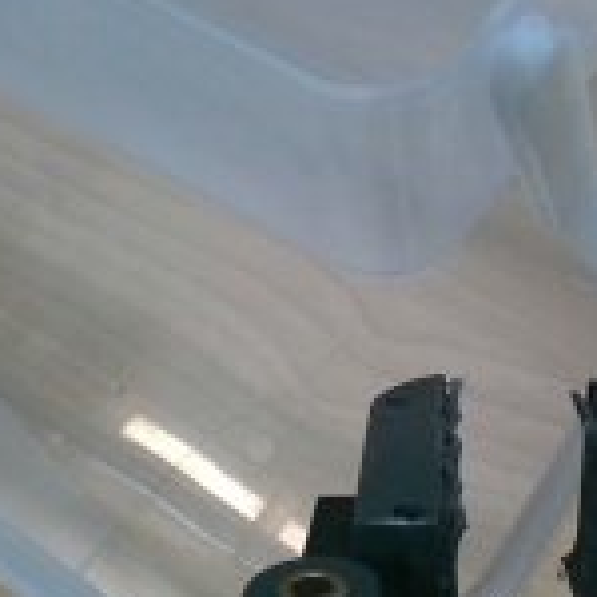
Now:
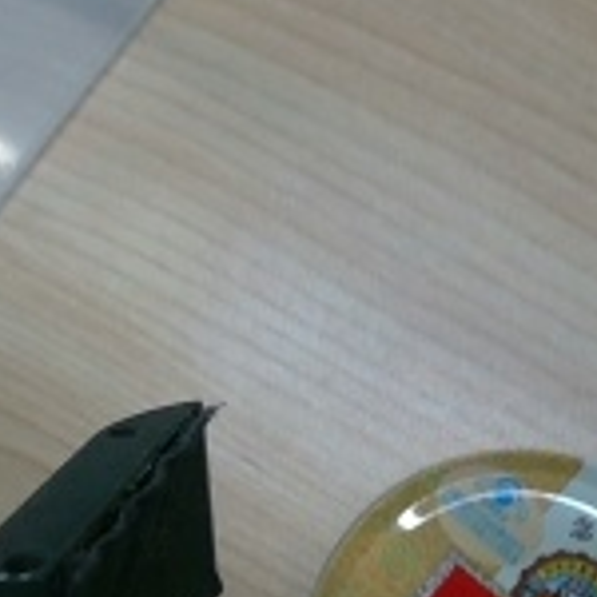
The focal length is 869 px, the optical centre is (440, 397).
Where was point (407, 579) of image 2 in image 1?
out of view
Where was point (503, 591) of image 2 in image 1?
out of view
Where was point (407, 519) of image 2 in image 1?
out of view
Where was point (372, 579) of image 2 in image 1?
out of view
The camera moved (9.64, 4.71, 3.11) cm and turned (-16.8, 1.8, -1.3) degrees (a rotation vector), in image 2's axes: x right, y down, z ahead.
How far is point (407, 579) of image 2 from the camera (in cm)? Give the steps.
In image 1: out of view, so can't triangulate
Estimated depth: about 13.1 cm
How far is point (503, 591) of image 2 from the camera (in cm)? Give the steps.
In image 1: out of view, so can't triangulate
Estimated depth: about 13.1 cm
